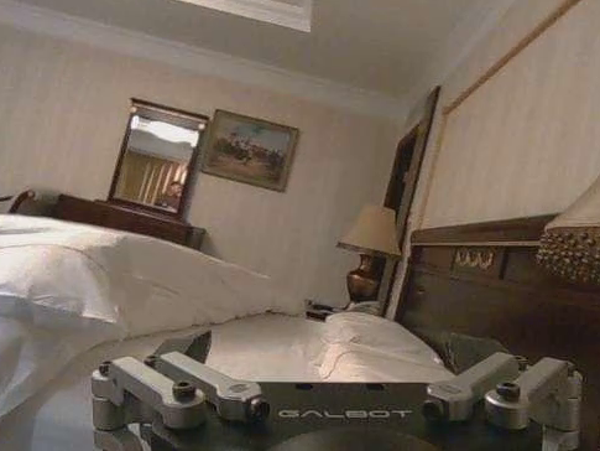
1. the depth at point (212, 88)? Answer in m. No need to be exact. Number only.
4.40
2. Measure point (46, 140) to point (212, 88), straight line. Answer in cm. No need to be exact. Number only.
156
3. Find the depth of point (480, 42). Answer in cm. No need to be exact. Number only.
258
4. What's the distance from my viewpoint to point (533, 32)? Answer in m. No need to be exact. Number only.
1.83
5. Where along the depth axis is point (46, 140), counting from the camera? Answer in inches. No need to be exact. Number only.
172
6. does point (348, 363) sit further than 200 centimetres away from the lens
no
